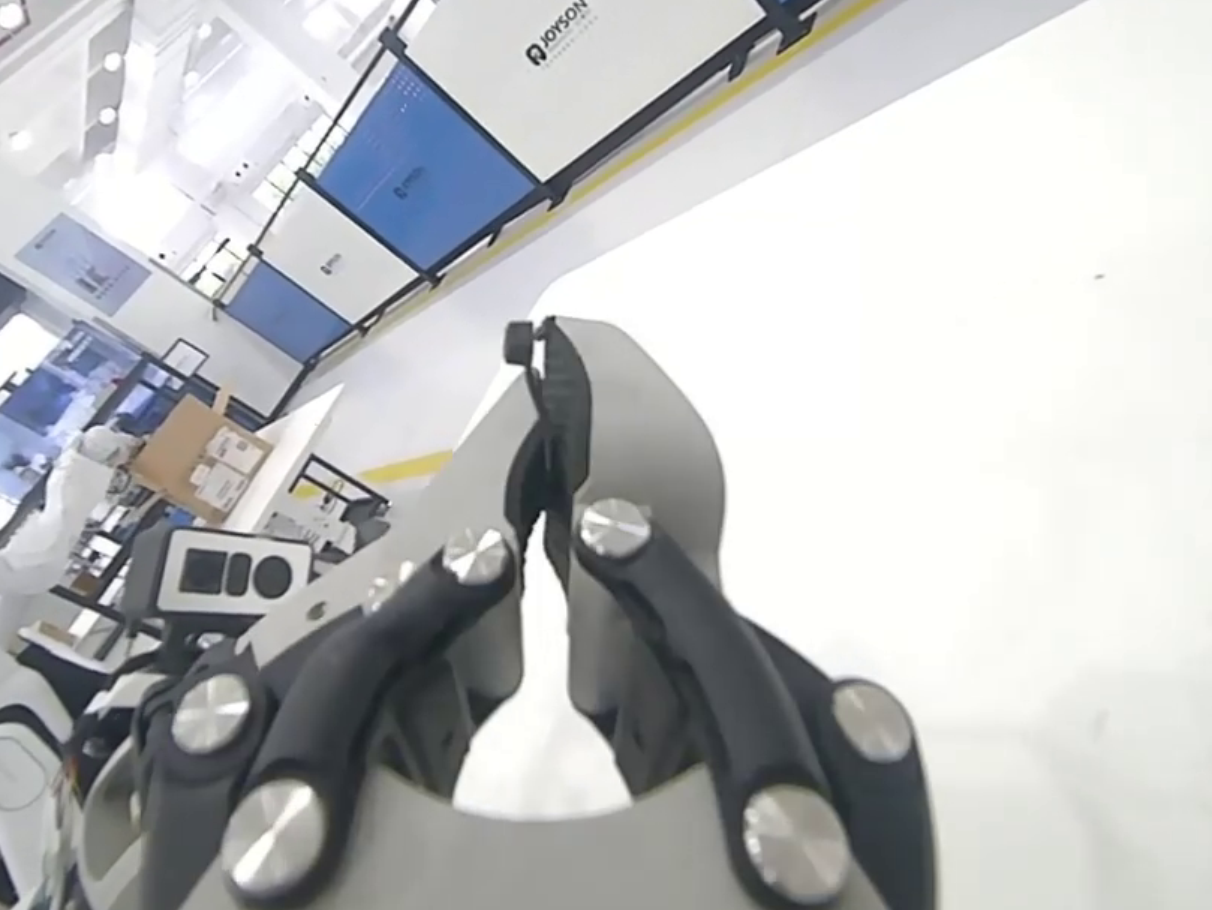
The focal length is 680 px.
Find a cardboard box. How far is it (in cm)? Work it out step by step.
Position in the image: (198, 460)
Endpoints: (171, 501), (227, 418)
Span in pixels = sqrt((227 - 171)^2 + (501 - 418)^2) = 100 px
True span: about 21.5 cm
Depth = focal length * true span / span in pixels = 680 * 21.5 / 100 = 146.2 cm
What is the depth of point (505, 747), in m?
0.379
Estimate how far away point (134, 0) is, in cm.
624.9
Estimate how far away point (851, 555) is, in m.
0.290
